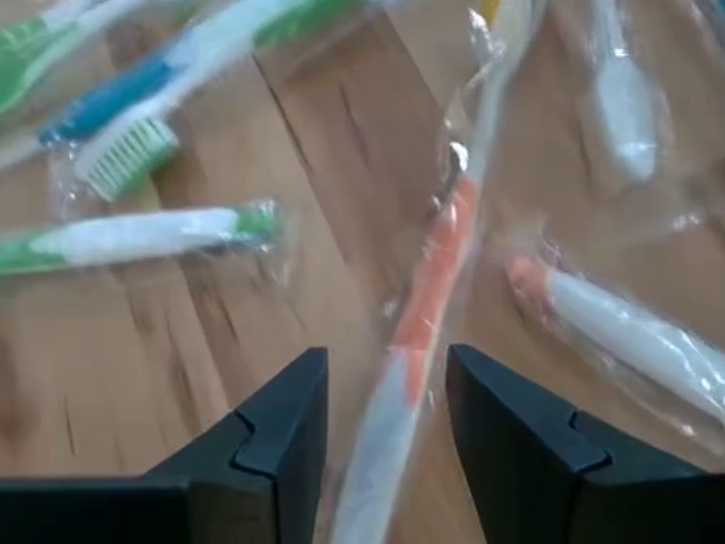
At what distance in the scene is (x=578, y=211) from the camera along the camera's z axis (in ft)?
0.443

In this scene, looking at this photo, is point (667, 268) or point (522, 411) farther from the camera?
point (667, 268)

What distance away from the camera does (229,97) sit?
0.159 m

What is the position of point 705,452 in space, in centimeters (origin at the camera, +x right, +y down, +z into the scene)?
(7.7, 4.0, 11.6)

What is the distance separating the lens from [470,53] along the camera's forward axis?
0.498 feet

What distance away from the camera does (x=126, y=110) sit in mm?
153

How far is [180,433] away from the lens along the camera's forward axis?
0.134 meters

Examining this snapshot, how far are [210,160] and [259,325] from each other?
5.4cm

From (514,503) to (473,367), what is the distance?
25mm

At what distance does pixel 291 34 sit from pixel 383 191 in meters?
0.061

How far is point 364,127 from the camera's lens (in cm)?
15.0

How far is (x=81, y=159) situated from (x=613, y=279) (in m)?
0.154

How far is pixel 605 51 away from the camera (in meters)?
0.143

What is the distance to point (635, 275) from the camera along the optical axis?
0.129 meters

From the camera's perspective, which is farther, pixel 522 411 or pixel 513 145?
pixel 513 145

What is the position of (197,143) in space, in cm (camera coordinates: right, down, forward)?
(-5.1, -3.9, 15.6)

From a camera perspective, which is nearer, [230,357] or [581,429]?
[581,429]

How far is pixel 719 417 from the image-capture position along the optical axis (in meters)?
0.114

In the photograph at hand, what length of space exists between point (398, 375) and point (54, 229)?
109 mm

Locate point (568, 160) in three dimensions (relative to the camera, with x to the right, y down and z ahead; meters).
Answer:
(0.055, -0.030, 0.139)
